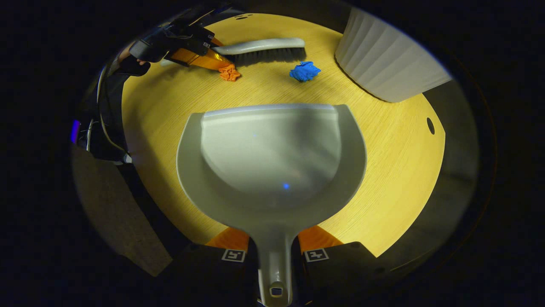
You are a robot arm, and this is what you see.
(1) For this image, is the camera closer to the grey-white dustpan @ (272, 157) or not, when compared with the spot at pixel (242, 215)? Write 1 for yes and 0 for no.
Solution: 0
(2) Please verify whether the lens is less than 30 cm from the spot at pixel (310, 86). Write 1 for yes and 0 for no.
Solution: 1
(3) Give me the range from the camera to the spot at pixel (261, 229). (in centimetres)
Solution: It's 10.2 cm away.
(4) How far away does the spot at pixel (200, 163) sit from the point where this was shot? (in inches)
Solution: That's 5.9 in.
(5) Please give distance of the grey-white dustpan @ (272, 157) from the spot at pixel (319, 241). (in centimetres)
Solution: Around 11.0 cm.
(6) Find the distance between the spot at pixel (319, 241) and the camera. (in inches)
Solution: 3.2 in.
